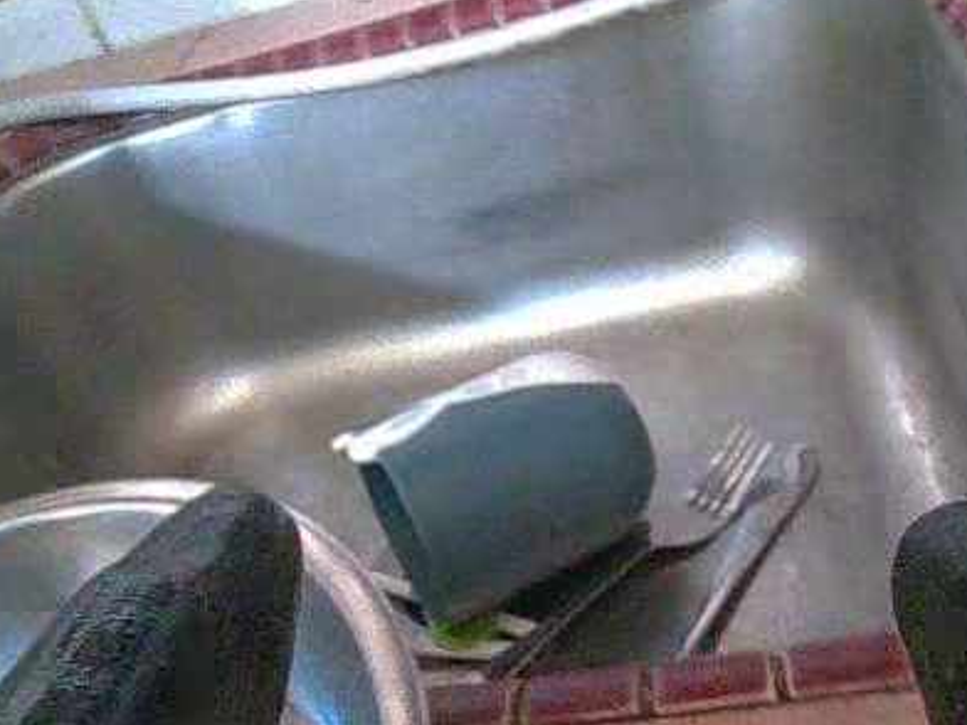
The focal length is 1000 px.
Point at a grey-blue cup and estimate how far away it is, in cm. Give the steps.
Pixel: (511, 474)
Endpoints: (387, 538), (632, 405)
Apparent size = sqrt((632 - 387)^2 + (538 - 405)^2) = 279 px
True size: about 9.5 cm
Depth = focal length * true size / apparent size = 1000 * 9.5 / 279 = 34.1 cm
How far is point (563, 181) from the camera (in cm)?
42.4
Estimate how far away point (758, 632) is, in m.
0.332
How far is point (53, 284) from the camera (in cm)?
43.3
